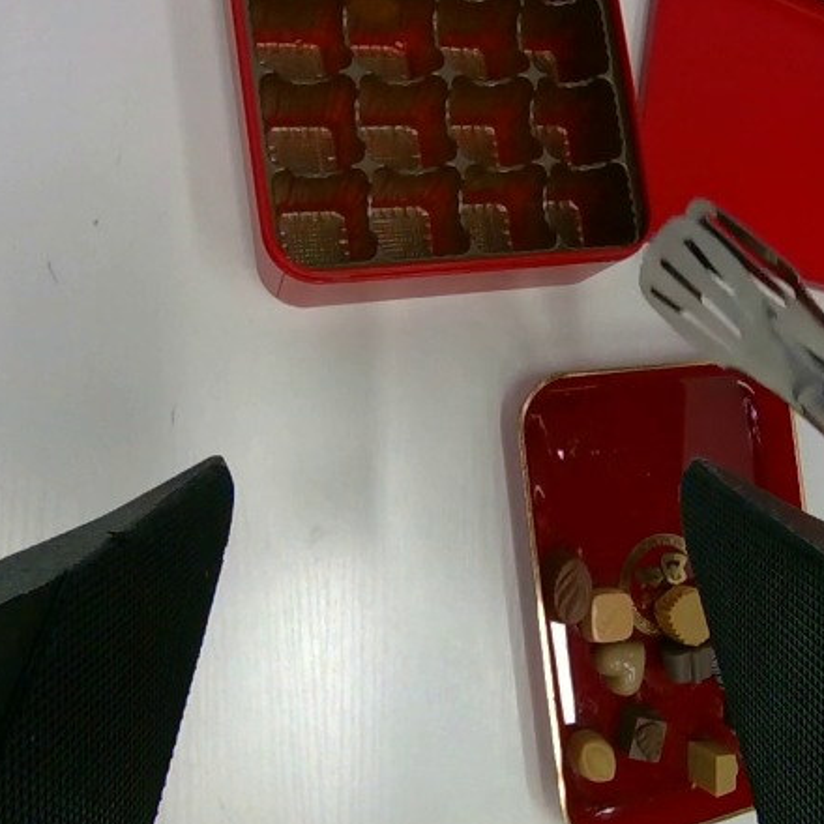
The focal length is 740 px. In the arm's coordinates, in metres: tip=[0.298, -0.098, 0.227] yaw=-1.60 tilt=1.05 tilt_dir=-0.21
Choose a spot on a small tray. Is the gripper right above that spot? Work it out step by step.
Small tray: at (435, 111)
Going straight down, the gripper lands at: (325, 491)
Gap right in the image ≈ 0.043 m
Gap up in the image ≈ 0.183 m
Image right, in the arm's axes = (cos(yaw), sin(yaw)) = (cos(-1.60), sin(-1.60)) = (-0.029, -1.000)
Image up, in the arm's axes = (-sin(yaw), cos(yaw)) = (1.000, -0.029)
Move = gap right · image right + gap up · image up = 0.043 · (-0.029, -1.000) + 0.183 · (1.000, -0.029) = (0.182, -0.048) m
New position = tip + move = (0.298, -0.098) + (0.182, -0.048) = (0.480, -0.146) m
Length of the move = √(0.182² + (-0.048)²) = 0.188 m
Lined up (within 0.02 m)? 0.188 ≥ 0.02, so no
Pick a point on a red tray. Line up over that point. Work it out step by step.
Red tray: at (609, 439)
Going straight down, the gripper lands at: (325, 491)
Gap right in the image ≈ 0.150 m
Gap up in the image ≈ 0.028 m
Image right, in the arm's axes = (cos(yaw), sin(yaw)) = (cos(-1.60), sin(-1.60)) = (-0.029, -1.000)
Image up, in the arm's axes = (-sin(yaw), cos(yaw)) = (1.000, -0.029)
Move = gap right · image right + gap up · image up = 0.150 · (-0.029, -1.000) + 0.028 · (1.000, -0.029) = (0.024, -0.151) m
New position = tip + move = (0.298, -0.098) + (0.024, -0.151) = (0.322, -0.249) m
Length of the move = √(0.024² + (-0.151)²) = 0.153 m
Lined up before moving (within 0.02 m)? 0.153 ≥ 0.02, so no
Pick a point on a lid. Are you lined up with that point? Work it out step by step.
Lid: at (772, 117)
Going straight down, the gripper lands at: (325, 491)
Gap right in the image ≈ 0.263 m
Gap up in the image ≈ 0.230 m
Image right, in the arm's axes = (cos(yaw), sin(yaw)) = (cos(-1.60), sin(-1.60)) = (-0.029, -1.000)
Image up, in the arm's axes = (-sin(yaw), cos(yaw)) = (1.000, -0.029)
Move = gap right · image right + gap up · image up = 0.263 · (-0.029, -1.000) + 0.230 · (1.000, -0.029) = (0.222, -0.270) m
New position = tip + move = (0.298, -0.098) + (0.222, -0.270) = (0.520, -0.368) m
Length of the move = √(0.222² + (-0.270)²) = 0.350 m
Lined up (within 0.02 m)? 0.350 ≥ 0.02, so no
